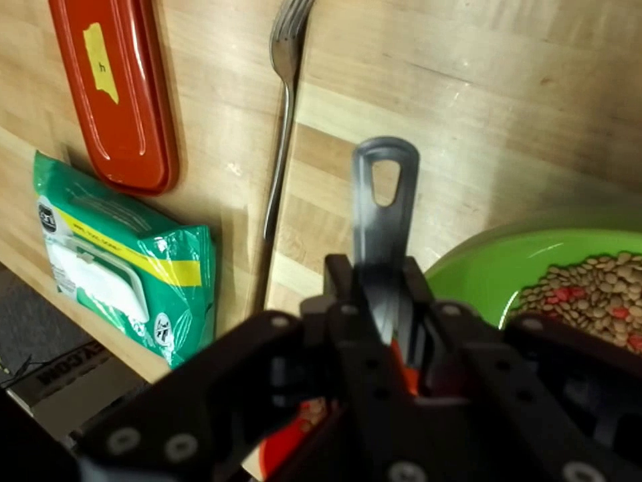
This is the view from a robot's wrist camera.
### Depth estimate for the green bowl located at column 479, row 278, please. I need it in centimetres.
26.5 cm.

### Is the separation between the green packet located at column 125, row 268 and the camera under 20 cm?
No.

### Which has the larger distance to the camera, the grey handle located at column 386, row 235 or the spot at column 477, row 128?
The spot at column 477, row 128.

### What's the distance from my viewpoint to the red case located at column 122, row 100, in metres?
0.388 m.

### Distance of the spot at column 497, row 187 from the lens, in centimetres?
27.3 cm.

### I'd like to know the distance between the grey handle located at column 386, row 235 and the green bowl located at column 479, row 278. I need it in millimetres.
128 mm.

